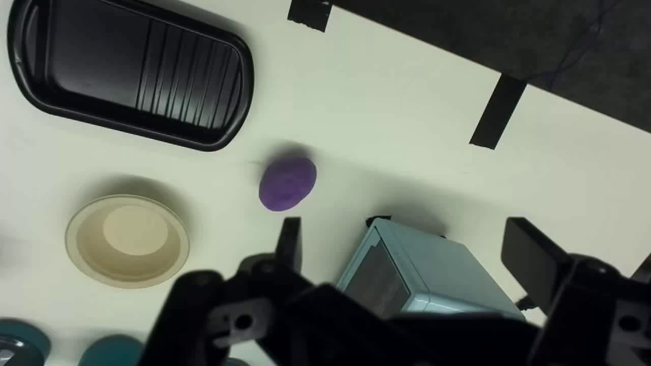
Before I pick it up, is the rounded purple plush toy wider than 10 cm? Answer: No.
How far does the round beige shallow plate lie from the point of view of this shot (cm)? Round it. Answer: 56 cm.
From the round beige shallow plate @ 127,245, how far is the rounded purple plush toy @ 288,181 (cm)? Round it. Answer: 27 cm.
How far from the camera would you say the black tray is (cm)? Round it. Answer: 44 cm.
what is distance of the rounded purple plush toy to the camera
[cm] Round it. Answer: 50 cm.
